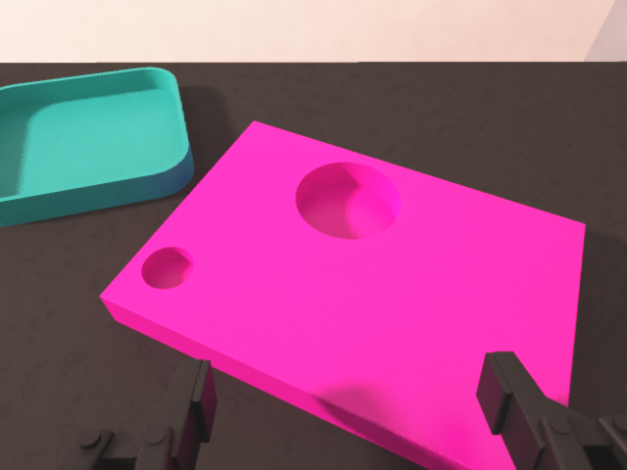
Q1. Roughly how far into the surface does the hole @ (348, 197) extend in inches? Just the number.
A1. 0.6

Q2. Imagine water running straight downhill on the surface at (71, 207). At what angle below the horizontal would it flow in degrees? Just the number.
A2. 90

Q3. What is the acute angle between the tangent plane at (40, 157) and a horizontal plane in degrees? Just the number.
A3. 0

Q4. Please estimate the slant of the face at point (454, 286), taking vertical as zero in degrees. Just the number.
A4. 90

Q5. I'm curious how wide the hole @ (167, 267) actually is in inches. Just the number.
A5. 0.8

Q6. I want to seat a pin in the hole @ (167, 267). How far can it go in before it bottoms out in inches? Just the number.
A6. 0.4

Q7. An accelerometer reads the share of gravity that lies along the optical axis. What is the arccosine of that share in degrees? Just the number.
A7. 39

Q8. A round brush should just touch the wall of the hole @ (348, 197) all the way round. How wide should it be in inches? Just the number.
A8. 1.9

